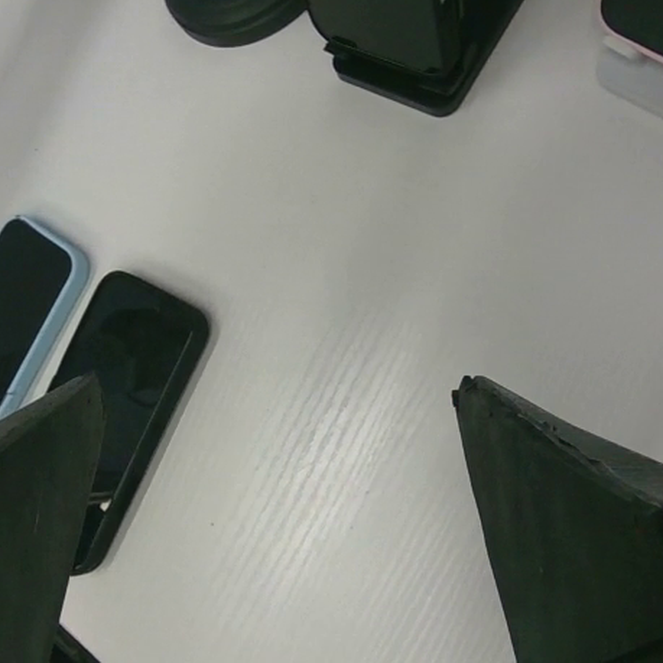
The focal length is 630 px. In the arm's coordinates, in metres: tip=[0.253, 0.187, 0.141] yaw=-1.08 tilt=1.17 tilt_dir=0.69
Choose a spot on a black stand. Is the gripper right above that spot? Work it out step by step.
Black stand: at (399, 78)
Going straight down, the gripper lands at: (412, 425)
Gap right in the picture ≈ 0.005 m (measured parallel to the ground, though from here the point appears left of the landing spot)
Gap up in the picture ≈ 0.160 m
Picture right, in the arm's axes = (cos(yaw), sin(yaw)) = (cos(-1.08), sin(-1.08)) = (0.471, -0.882)
Picture up, in the arm's axes = (-sin(yaw), cos(yaw)) = (0.882, 0.471)
Move = gap right · picture right + gap up · picture up = 0.005 · (0.471, -0.882) + 0.160 · (0.882, 0.471) = (0.143, 0.071) m
Goal = tip + move = (0.253, 0.187) + (0.143, 0.071) = (0.396, 0.258) m
Distance to move = √(0.143² + 0.071²) = 0.160 m
Lined up (within 0.02 m)? 0.160 ≥ 0.02, so no
